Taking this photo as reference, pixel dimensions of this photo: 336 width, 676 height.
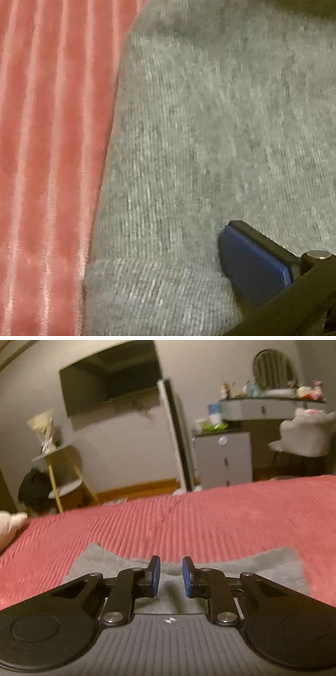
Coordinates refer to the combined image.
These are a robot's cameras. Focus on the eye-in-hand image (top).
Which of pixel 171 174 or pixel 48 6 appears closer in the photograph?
pixel 171 174

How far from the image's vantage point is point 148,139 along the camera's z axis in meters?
0.179

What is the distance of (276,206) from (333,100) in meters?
0.061

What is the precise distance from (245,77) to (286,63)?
0.021 metres

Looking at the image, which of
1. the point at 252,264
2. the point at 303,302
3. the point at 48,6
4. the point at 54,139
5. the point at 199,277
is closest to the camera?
the point at 303,302

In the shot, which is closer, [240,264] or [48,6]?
[240,264]

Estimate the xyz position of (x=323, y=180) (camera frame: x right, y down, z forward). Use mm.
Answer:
(63, 6, 183)

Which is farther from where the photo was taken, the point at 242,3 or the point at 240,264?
the point at 242,3

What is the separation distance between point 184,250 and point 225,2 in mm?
114

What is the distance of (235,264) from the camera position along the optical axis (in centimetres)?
13.9

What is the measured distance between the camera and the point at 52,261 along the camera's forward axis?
0.164 m

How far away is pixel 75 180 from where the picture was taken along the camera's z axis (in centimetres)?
18.2

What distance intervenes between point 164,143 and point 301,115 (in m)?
0.062

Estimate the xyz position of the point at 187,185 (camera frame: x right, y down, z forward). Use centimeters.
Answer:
(0.7, 0.6, 17.0)

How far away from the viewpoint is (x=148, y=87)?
0.190m

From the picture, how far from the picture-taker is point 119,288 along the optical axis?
0.489ft

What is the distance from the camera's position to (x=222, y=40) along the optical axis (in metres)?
0.207

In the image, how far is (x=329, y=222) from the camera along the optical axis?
17.5cm

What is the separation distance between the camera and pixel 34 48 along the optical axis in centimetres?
20.8

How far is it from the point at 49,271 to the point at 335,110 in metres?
0.136

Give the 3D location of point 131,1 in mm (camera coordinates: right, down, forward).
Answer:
(-18, -89, 241)

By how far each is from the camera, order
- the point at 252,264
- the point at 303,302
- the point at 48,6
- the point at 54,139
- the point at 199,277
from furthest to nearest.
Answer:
the point at 48,6 → the point at 54,139 → the point at 199,277 → the point at 252,264 → the point at 303,302

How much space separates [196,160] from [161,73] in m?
0.043
